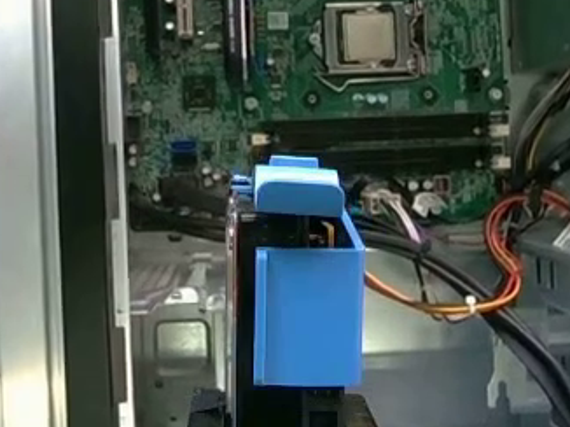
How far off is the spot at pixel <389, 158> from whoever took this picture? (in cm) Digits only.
43.9
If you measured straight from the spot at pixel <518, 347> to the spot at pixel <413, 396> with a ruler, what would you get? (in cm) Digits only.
12.1
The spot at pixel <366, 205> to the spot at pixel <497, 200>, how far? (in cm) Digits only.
8.1
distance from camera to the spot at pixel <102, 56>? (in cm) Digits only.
27.6
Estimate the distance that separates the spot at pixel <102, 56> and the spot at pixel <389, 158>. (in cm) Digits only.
21.7
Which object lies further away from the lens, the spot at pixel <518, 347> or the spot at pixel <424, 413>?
spot at pixel <424, 413>
